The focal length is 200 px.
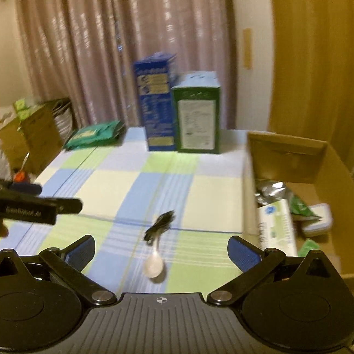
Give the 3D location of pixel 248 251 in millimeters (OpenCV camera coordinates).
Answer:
(37, 38, 96)

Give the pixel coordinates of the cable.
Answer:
(160, 226)

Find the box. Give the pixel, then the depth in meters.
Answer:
(290, 160), 0.436 meters

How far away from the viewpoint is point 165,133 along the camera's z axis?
58.7cm

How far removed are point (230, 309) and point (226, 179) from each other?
1.539ft

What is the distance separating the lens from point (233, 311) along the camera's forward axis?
49 mm

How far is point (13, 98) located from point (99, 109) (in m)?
0.884

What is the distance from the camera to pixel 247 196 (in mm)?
348

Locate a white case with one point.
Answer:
[321, 222]

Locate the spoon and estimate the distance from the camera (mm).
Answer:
(154, 265), 322 mm

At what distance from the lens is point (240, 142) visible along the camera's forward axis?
647 mm

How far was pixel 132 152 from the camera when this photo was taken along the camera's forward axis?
639mm

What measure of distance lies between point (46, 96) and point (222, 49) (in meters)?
1.604

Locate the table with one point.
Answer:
(103,190)

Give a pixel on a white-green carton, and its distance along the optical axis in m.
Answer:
[276,229], 0.271 m

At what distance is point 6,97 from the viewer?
124.2 cm

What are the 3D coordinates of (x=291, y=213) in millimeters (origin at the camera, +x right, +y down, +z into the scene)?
(201, 60, 311)

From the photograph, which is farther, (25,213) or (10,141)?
(10,141)

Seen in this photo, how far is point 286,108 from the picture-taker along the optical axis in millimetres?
632

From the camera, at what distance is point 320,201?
0.412m

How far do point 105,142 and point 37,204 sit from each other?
563 millimetres

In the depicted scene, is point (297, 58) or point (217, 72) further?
point (217, 72)

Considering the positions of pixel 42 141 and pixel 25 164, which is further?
pixel 42 141
